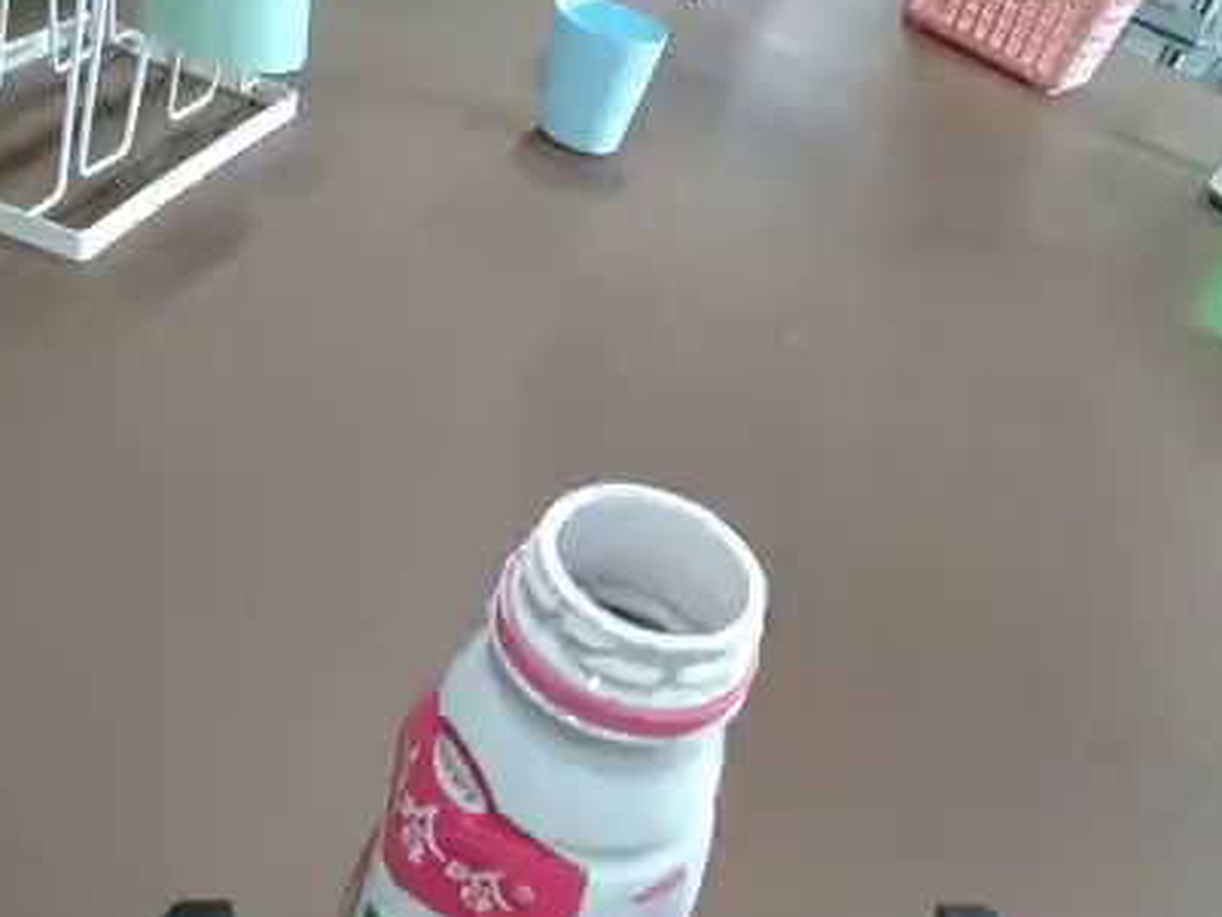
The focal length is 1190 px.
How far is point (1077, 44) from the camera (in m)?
1.358
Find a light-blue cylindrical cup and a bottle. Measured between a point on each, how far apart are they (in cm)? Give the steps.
Light-blue cylindrical cup: pixel (607, 47), depth ≈ 73.1 cm
Bottle: pixel (519, 900), depth ≈ 18.1 cm
Offset across the image ≈ 36.0 cm
Depth offset = 73.1 - 18.1 = 55.0 cm
Distance = √(offset across the image² + depth offset²) = √(36.0² + 55.0²) = 65.7 cm
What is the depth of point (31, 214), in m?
0.516
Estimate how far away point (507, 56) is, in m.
0.896
